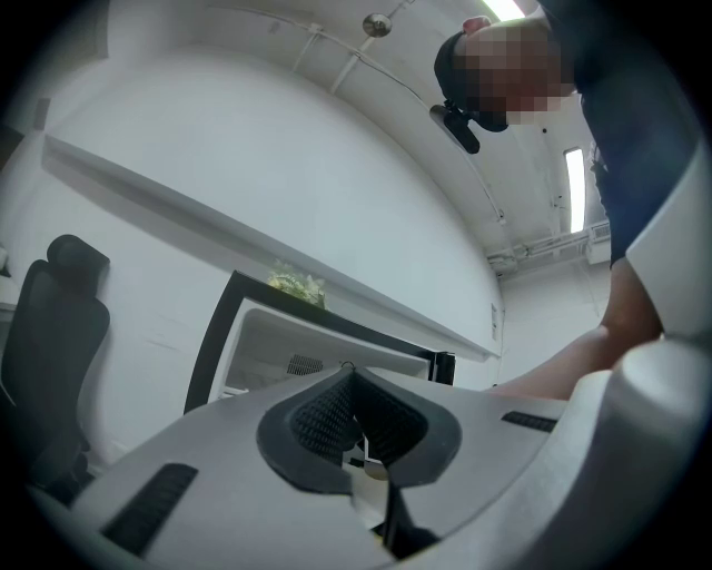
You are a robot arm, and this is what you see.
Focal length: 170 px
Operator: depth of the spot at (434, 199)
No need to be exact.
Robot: 142 centimetres.
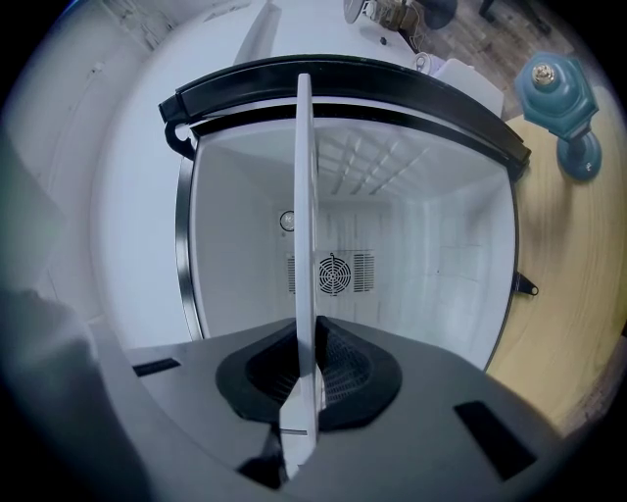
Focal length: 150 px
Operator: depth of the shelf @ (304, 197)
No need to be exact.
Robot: 8 centimetres.
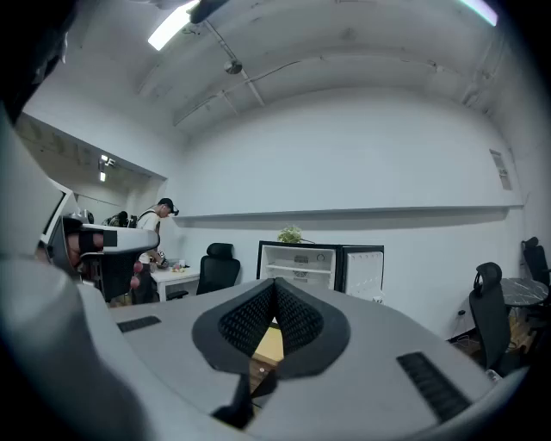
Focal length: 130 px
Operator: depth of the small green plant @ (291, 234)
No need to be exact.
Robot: 72 centimetres.
